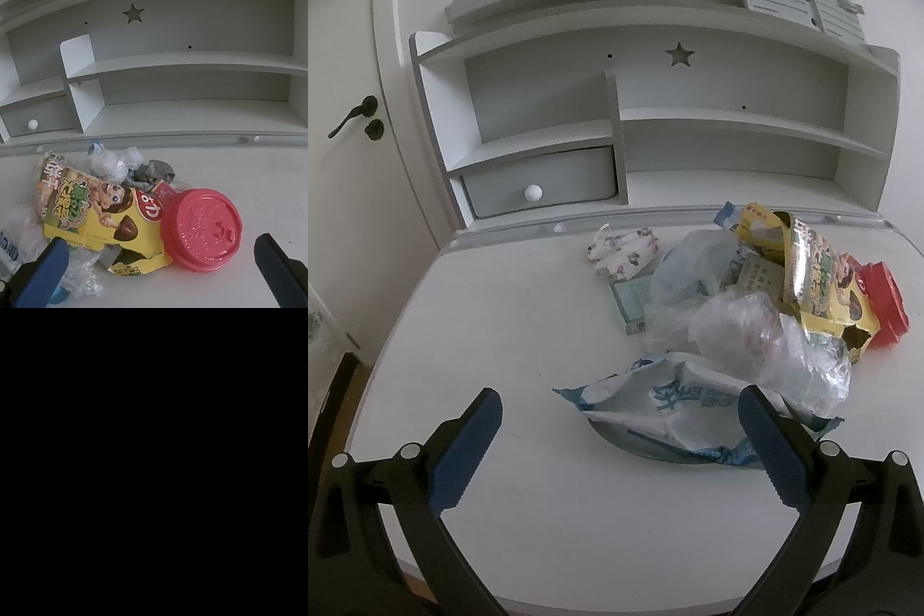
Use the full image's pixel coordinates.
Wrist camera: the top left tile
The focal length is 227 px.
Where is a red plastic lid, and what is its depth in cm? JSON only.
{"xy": [203, 229], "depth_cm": 19.8}
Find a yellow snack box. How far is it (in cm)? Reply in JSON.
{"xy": [101, 218], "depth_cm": 20.4}
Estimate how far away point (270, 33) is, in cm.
39.2
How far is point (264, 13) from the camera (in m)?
0.36
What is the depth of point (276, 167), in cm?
31.5
